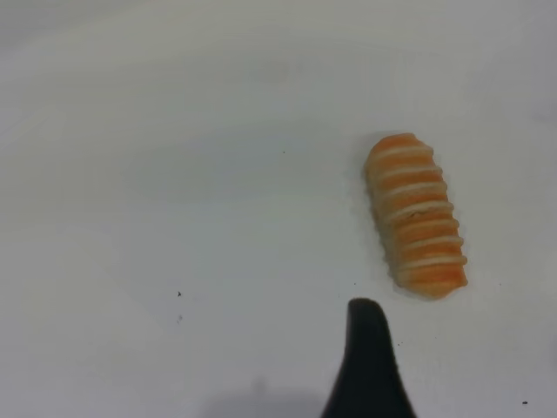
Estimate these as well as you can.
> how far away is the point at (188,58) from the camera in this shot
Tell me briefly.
Its depth is about 54.6 cm.
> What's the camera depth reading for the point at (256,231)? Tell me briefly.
Roughly 48.3 cm.
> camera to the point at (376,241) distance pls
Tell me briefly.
I'd say 47.8 cm.
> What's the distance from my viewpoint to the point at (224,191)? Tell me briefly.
I'd estimate 49.6 cm.
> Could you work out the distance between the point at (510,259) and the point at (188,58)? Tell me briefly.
I get 36.4 cm.
